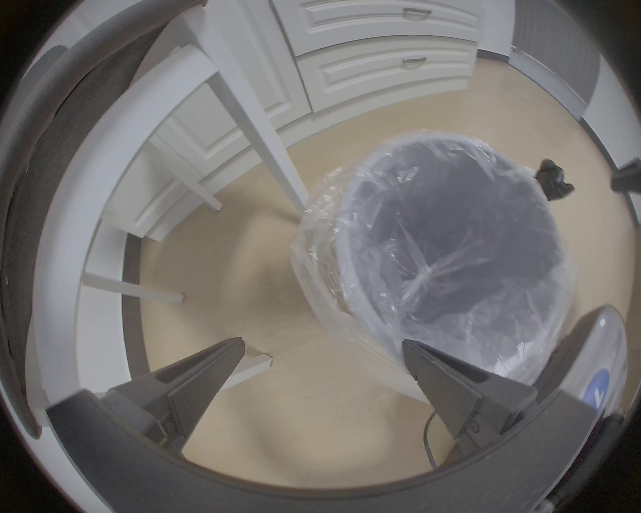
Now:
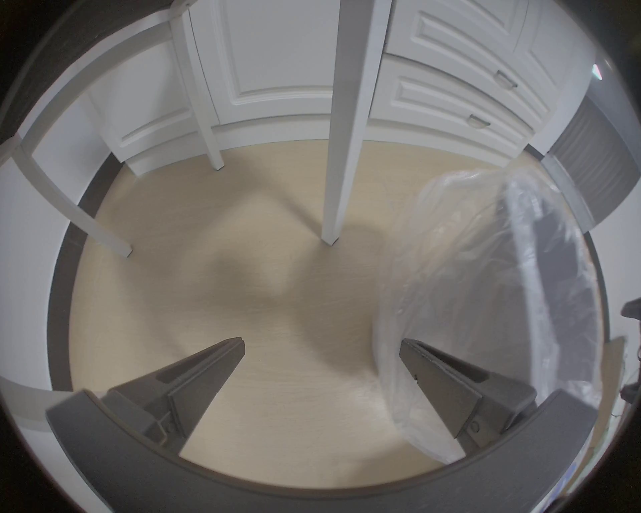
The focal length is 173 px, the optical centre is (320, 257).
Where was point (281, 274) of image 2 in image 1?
[293, 266]
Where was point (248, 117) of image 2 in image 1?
[222, 161]
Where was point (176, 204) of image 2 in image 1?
[202, 249]
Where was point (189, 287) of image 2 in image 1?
[236, 300]
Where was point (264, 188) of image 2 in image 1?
[259, 210]
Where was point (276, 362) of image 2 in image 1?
[311, 327]
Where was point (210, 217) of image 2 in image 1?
[231, 248]
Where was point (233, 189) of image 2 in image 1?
[238, 220]
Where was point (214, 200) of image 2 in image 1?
[228, 234]
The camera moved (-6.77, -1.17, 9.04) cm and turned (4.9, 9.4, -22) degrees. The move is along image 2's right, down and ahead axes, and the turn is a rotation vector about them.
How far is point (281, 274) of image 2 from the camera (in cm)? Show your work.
Match in image 1: (293, 266)
Lens distortion: small
Without the rotation = (293, 266) rotated by (-4.9, -9.4, 22) degrees = (259, 264)
Disparity in x = 259 − 281 = -22 px
Pixels from centre = 259 − 320 = -61 px
Depth = (focal length × move right − pixels from centre × move ahead) / disparity = (173 × (-6.77) − (-61) × 9.04) / (-22) = (-1171.21 − (-551.44)) / (-22) = -619.77 / (-22) = 28.2 cm
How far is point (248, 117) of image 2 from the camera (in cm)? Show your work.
Match in image 1: (222, 161)
Lens distortion: too large to triangulate
Depth ≈ 35.2 cm
